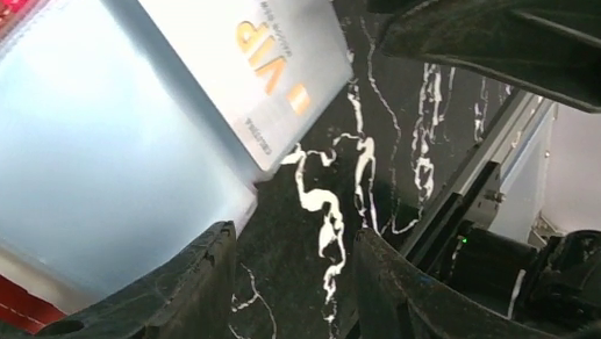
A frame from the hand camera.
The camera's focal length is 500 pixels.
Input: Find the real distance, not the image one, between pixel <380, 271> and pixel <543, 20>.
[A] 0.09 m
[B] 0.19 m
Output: A
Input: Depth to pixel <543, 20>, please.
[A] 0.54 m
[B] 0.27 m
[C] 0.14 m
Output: C
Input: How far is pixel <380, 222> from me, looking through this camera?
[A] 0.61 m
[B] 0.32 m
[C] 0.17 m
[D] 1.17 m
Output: B
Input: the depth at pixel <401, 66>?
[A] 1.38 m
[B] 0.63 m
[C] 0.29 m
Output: C
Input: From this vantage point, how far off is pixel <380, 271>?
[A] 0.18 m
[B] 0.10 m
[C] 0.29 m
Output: B
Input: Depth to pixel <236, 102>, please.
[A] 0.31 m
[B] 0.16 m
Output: B
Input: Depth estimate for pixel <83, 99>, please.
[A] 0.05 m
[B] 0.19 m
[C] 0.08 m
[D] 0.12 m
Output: D
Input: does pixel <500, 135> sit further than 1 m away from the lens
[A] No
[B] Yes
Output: A
